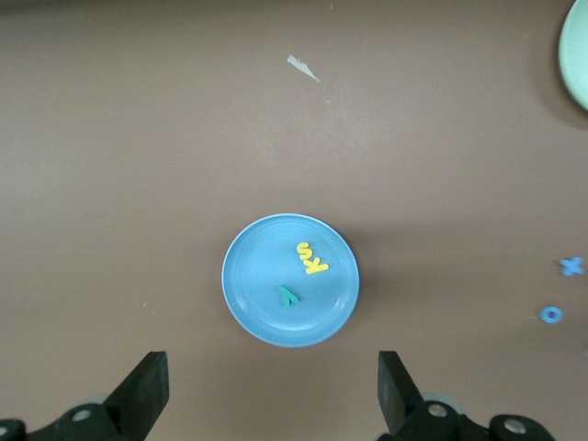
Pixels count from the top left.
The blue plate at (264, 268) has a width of 196 mm.
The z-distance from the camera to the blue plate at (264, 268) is 522 mm.
